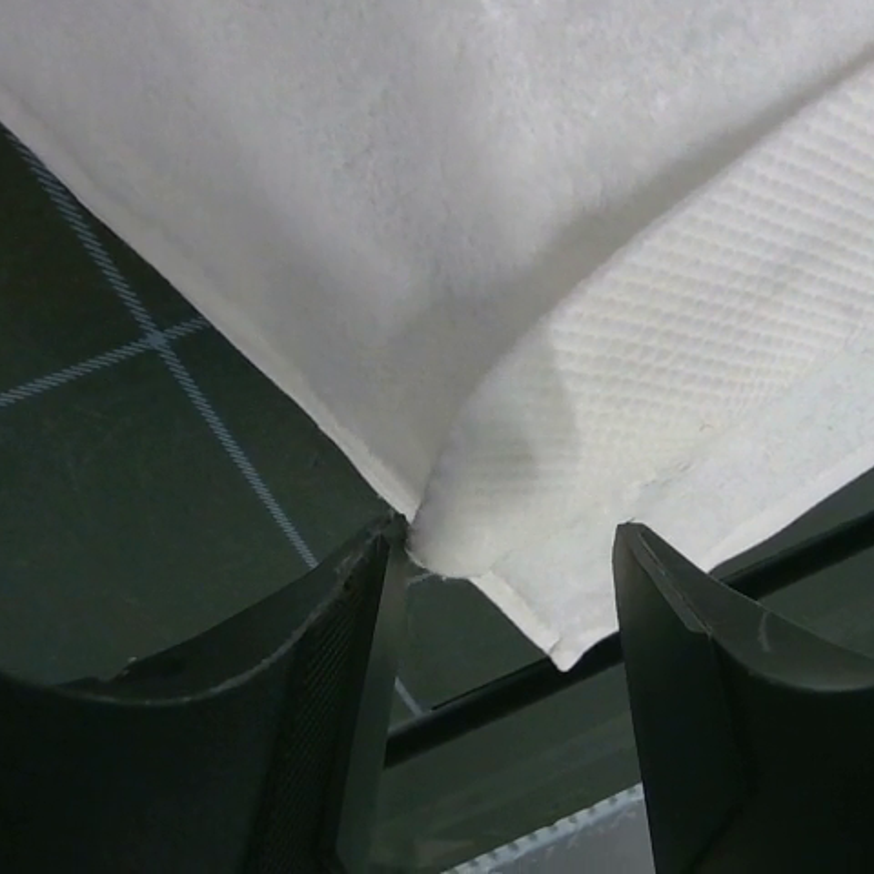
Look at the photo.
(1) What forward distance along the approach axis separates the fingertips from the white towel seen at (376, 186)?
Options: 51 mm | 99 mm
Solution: 51 mm
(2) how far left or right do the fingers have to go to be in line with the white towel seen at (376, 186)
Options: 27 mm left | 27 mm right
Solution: 27 mm left
